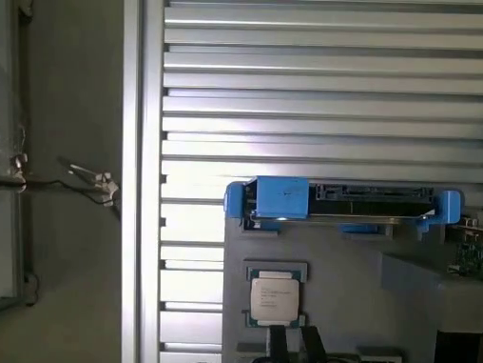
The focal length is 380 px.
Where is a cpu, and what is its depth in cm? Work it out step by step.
Position in the image: (274, 296)
Endpoints: (250, 298), (299, 298)
Apparent size = 299 - 250 = 49 px
Real size ≈ 4.3 cm
Depth = focal length * real size / apparent size = 380 * 4.3 / 49 = 33.3 cm
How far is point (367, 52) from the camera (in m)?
0.339
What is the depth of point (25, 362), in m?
1.223
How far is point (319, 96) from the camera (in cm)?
34.2
